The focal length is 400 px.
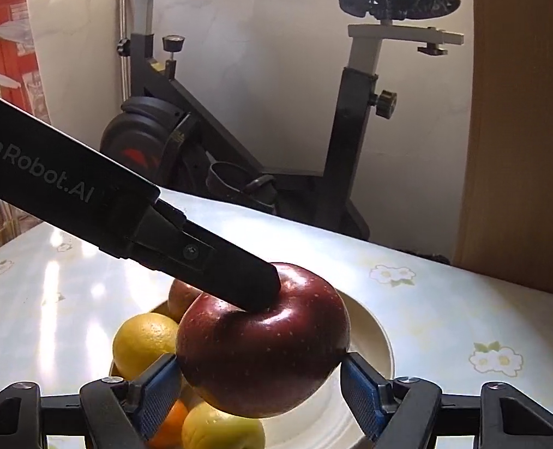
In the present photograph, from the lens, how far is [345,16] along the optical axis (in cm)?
93.0

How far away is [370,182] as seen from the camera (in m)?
1.105

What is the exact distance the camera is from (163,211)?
99 mm

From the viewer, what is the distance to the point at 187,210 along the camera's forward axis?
0.547 meters

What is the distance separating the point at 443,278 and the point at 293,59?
861 millimetres

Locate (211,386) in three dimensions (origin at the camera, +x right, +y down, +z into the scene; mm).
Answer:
(-20, 50, 117)

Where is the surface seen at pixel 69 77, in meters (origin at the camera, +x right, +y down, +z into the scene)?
(-0.662, -0.496, 1.145)

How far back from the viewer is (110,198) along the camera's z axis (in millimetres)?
85

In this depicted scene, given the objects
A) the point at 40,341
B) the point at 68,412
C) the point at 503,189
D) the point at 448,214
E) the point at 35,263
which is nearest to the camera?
the point at 68,412

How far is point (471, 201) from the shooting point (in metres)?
0.382

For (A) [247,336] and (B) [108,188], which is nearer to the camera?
(B) [108,188]

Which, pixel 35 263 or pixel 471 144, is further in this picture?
pixel 35 263

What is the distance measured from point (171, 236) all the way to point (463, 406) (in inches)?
3.24

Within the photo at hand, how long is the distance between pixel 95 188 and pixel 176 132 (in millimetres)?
929

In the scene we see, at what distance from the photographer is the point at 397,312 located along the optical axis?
0.335 m

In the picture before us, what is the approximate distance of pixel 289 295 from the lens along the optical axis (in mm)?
126

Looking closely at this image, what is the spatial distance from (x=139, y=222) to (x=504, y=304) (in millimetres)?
347

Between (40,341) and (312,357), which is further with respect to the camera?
(40,341)

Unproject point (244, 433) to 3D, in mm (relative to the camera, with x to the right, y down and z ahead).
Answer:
(-17, 110, 195)

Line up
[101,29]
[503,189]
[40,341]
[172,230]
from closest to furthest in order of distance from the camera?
1. [172,230]
2. [40,341]
3. [503,189]
4. [101,29]

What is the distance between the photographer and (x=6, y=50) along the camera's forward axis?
2.270ft

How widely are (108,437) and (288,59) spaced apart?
1.122m

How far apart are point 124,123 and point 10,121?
108.5 cm
